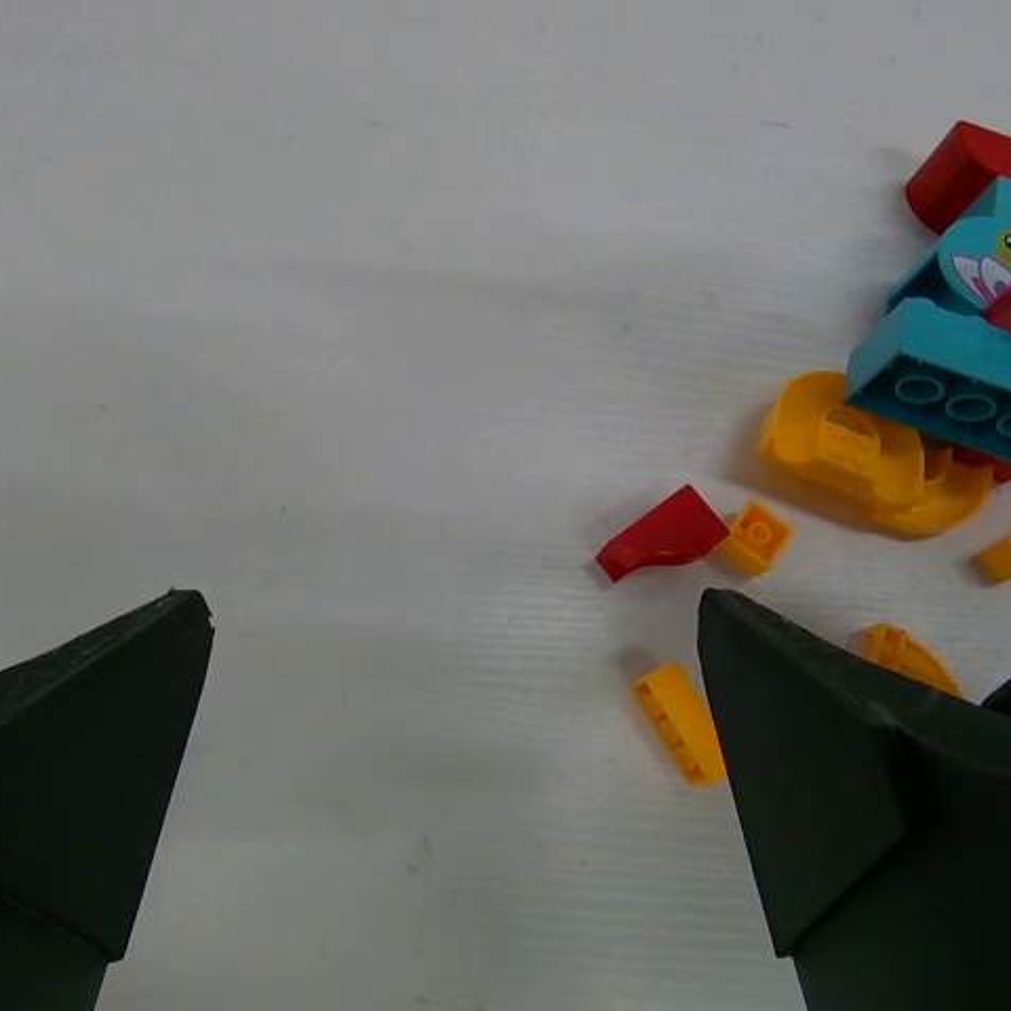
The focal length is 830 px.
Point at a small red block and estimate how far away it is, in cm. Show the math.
Pixel: (681, 527)
Endpoints: (612, 579), (711, 508)
Apparent size = sqrt((711 - 612)**2 + (579 - 508)**2) = 122 px
Real size ~ 3.5 cm
Depth = focal length * real size / apparent size = 830 * 3.5 / 122 = 23.8 cm
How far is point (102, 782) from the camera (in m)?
0.110
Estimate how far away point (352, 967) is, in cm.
20.0
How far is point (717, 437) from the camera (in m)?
0.261
